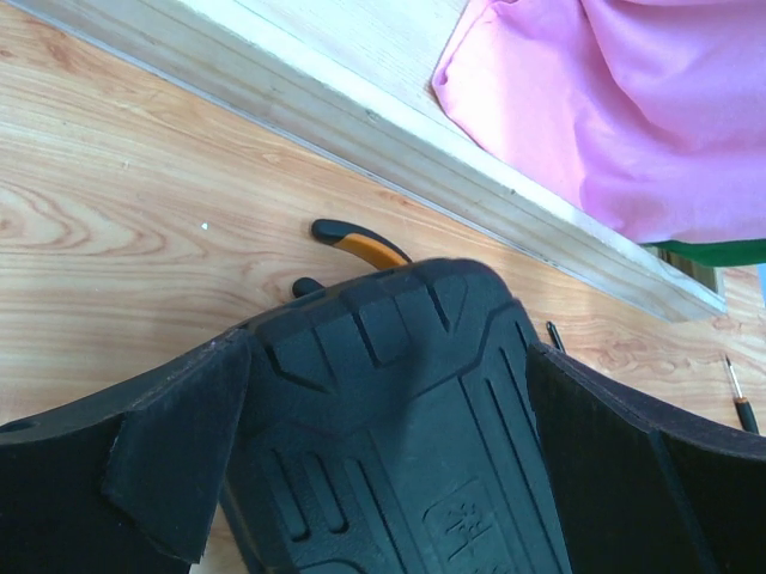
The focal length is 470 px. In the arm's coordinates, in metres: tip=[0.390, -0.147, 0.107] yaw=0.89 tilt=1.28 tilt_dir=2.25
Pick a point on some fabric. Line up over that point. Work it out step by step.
Fabric: pixel (626, 104)
Where the gripper would land: (357, 358)
Error right in the image ≈ 0.258 m
Error up in the image ≈ 0.252 m
Image right, in the arm's axes = (cos(yaw), sin(yaw)) = (cos(0.89), sin(0.89)) = (0.629, 0.777)
Image up, in the arm's axes = (-sin(yaw), cos(yaw)) = (-0.777, 0.629)
Move = error right · image right + error up · image up = 0.258 · (0.629, 0.777) + 0.252 · (-0.777, 0.629) = (-0.034, 0.359) m
New position = tip + move = (0.390, -0.147) + (-0.034, 0.359) = (0.356, 0.212) m
Distance to move = √((-0.034)² + 0.359²) = 0.361 m
Lined up to begin with (within 0.02 m)? 0.361 ≥ 0.02, so no
